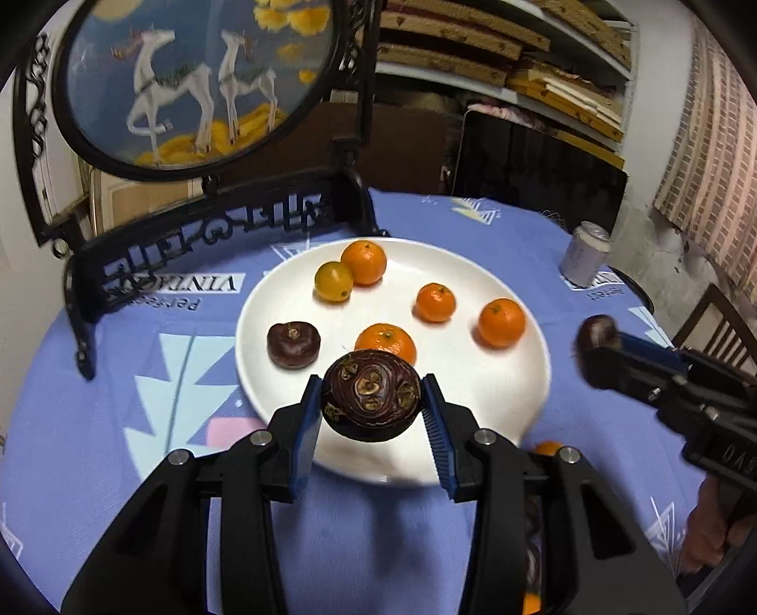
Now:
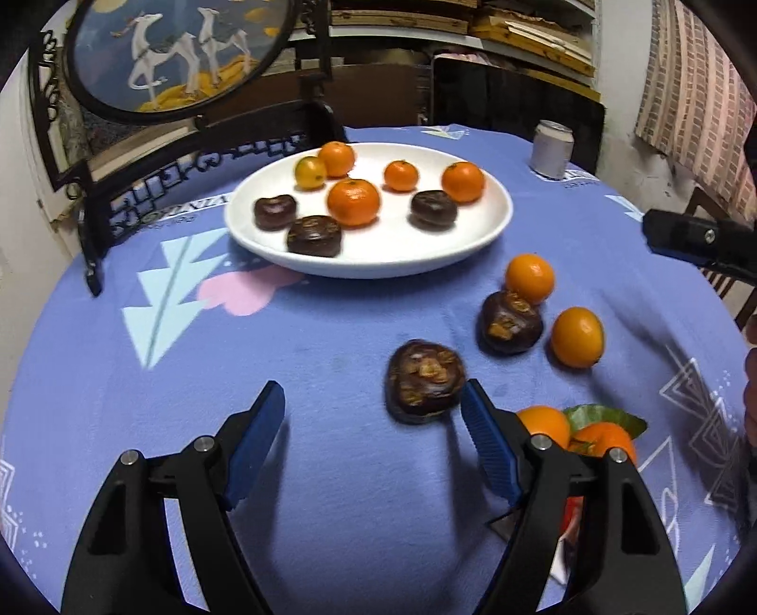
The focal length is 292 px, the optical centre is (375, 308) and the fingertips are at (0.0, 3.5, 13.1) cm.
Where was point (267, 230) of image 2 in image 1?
[283, 369]
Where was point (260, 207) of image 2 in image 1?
[276, 338]
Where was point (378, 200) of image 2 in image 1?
[413, 352]
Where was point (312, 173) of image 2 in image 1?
[336, 286]
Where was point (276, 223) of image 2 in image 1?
[293, 363]
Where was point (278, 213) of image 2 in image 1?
[297, 355]
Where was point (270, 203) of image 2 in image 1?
[288, 336]
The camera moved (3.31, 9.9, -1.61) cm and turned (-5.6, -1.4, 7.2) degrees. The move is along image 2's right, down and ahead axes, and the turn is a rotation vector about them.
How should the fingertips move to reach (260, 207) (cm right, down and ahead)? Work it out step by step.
In image 1: (276, 338)
Lens distortion: too large to triangulate
Depth ≈ 22.4 cm
Right of the camera ≈ -9.8 cm
Down from the camera ≈ -8.6 cm
Offset = (right, down, depth) - fingertips = (-9.8, -8.6, 22.4) - (0.0, 3.5, 13.1) = (-9.8, -12.1, 9.3) cm
Between the fingers? no
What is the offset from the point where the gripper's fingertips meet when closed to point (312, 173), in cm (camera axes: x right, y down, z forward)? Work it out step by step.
In image 1: (336, 286)
Lens distortion: too large to triangulate
Depth ≈ 27.3 cm
Right of the camera ≈ -6.5 cm
Down from the camera ≈ -14.0 cm
Offset = (right, down, depth) - fingertips = (-6.5, -14.0, 27.3) - (0.0, 3.5, 13.1) = (-6.5, -17.5, 14.2) cm
Between the fingers? no
